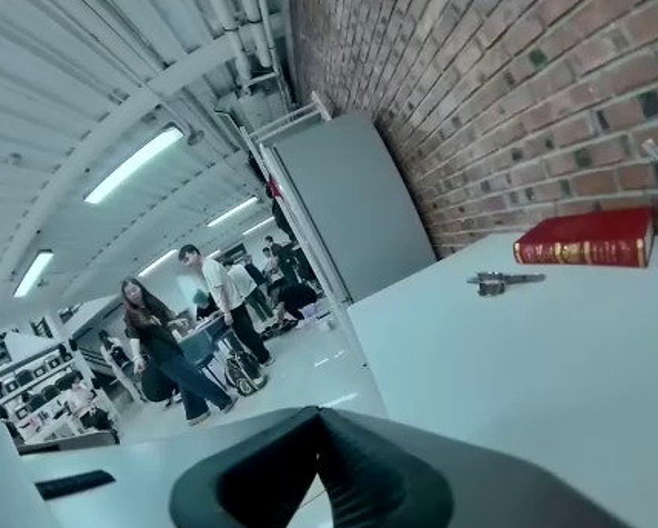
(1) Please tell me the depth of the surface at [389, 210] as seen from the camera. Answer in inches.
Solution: Looks like 43.2 inches.
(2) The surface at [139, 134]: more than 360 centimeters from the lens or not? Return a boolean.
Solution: False
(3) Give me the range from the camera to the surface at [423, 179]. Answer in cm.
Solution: It's roughly 104.5 centimeters from the lens.
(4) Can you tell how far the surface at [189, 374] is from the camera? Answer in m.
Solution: About 1.750 meters from the camera.
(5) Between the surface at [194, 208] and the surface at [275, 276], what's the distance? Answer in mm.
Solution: That's roughly 1964 millimeters.
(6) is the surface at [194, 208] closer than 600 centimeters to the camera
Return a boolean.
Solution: True
